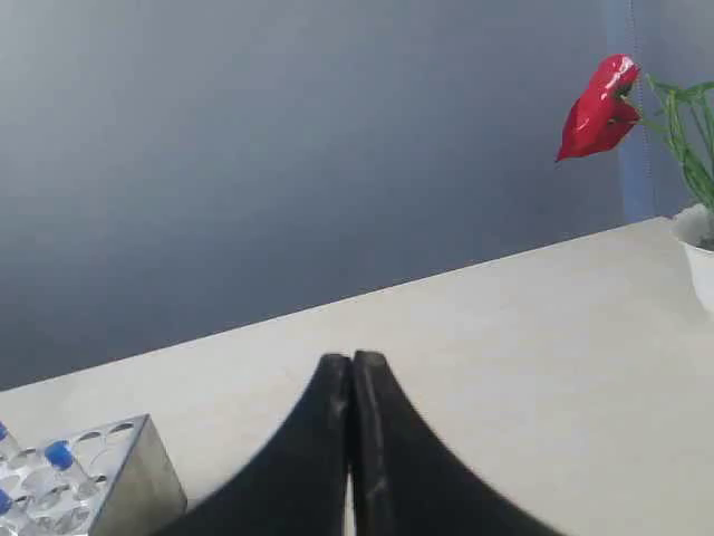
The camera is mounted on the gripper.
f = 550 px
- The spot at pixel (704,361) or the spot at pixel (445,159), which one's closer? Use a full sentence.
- Of the spot at pixel (704,361) and the spot at pixel (445,159), the one nearer the lens is the spot at pixel (704,361).
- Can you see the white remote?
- No
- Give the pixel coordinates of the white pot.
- (704,262)
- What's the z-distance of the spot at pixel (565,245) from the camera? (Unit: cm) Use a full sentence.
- The estimated depth of the spot at pixel (565,245) from the camera is 70.6 cm.
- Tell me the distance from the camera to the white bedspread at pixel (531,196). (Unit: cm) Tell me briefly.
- I don't see any white bedspread in this image.
